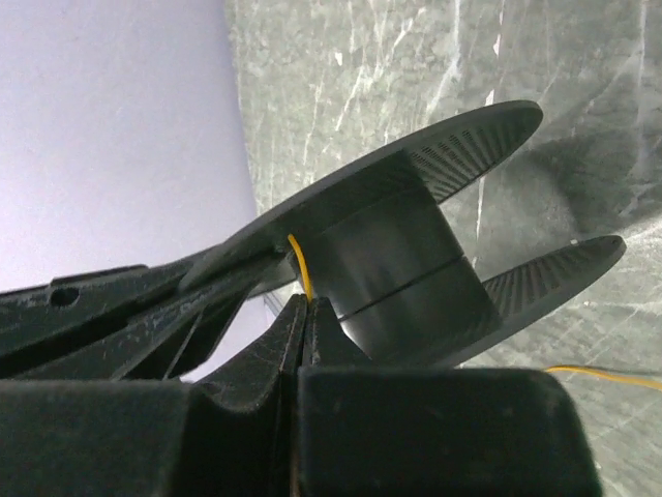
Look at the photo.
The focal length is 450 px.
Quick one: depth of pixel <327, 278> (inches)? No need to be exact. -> 8 inches
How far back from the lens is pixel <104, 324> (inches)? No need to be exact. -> 7 inches
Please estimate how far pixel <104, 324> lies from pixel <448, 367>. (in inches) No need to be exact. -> 5 inches
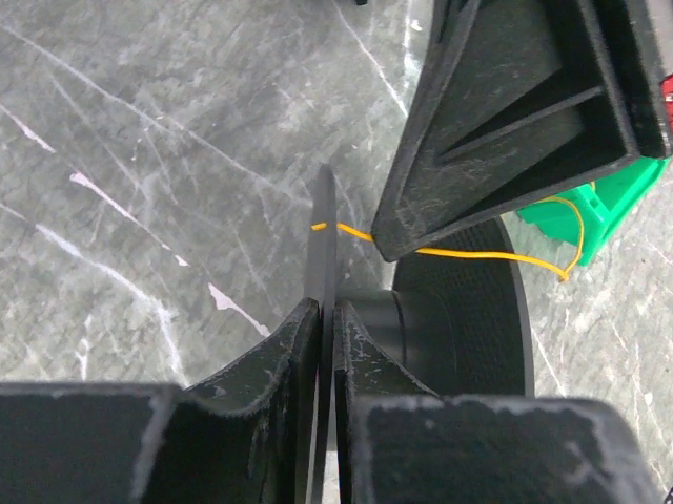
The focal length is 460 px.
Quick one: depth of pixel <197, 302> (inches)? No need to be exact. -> 12 inches
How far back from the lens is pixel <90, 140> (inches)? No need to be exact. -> 12 inches
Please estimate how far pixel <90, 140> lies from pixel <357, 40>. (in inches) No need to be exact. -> 8 inches
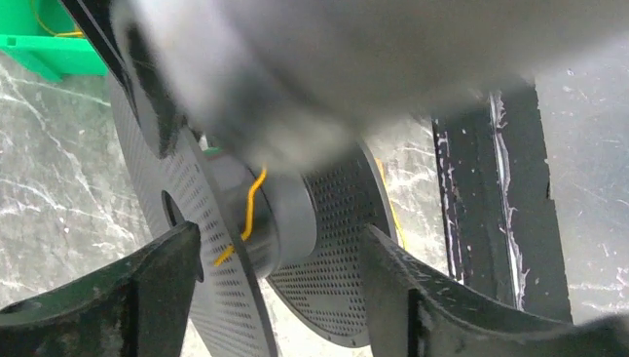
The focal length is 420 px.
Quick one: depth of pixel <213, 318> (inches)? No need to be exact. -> 8 inches
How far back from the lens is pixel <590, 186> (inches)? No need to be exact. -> 18 inches
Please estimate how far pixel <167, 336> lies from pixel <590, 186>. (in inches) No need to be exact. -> 19 inches
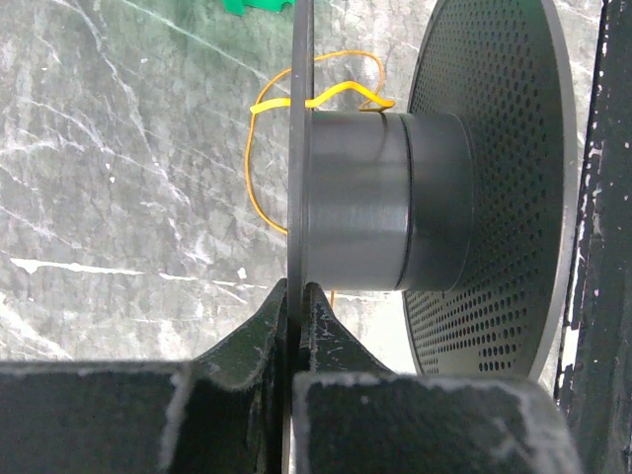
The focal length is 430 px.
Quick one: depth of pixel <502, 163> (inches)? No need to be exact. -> 6 inches
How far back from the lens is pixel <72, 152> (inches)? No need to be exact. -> 13 inches
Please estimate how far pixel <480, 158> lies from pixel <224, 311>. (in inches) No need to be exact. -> 9 inches
